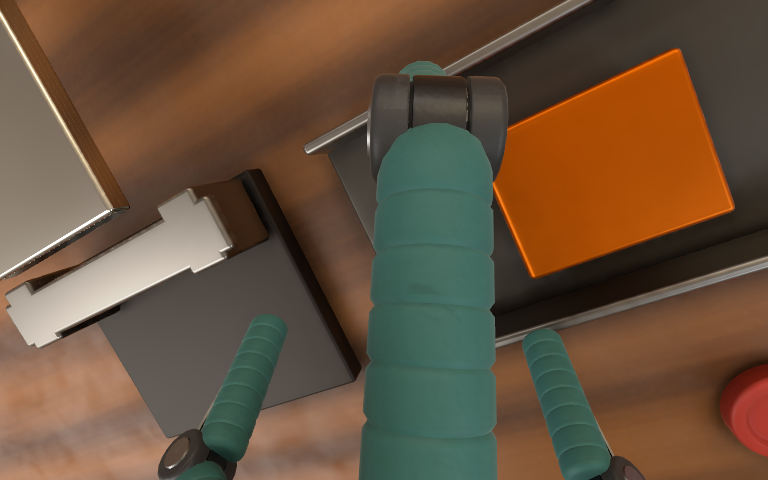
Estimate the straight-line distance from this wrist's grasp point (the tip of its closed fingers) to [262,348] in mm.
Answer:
55

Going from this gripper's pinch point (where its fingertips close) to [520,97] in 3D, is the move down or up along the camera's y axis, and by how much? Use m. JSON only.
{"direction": "up", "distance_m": 0.065}

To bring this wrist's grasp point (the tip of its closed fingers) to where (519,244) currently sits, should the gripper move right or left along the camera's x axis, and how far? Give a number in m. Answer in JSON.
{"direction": "right", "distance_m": 0.036}

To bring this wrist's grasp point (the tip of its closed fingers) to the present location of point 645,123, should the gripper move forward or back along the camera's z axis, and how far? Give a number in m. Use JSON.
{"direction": "back", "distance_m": 0.018}

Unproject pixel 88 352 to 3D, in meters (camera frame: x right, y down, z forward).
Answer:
(-0.196, 0.075, 0.261)

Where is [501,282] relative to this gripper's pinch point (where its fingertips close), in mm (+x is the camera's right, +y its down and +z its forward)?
(43, 8, 41)

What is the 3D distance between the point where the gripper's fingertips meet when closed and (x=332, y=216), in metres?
0.077

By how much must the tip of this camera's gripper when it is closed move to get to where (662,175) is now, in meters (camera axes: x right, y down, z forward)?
(0.073, -0.029, -0.016)

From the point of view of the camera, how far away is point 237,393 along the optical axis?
11.7 centimetres

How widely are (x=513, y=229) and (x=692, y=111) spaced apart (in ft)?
0.188

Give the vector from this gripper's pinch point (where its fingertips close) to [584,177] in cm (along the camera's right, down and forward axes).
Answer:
(5.3, -2.9, -1.1)

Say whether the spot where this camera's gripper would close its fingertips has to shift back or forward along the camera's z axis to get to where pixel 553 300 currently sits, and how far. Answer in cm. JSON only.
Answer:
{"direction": "forward", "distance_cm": 3.3}

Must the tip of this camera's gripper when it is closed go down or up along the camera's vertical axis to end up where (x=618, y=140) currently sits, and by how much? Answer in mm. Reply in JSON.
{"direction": "up", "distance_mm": 39}

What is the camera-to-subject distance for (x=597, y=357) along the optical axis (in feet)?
0.599

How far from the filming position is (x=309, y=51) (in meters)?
0.179

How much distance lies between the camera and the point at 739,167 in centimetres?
14.1

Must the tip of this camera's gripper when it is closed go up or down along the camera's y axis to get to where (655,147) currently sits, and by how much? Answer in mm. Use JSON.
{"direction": "up", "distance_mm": 37}

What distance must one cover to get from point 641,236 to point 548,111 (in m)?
0.047

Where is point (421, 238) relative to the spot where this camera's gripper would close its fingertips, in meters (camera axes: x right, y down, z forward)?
(-0.004, -0.010, -0.090)
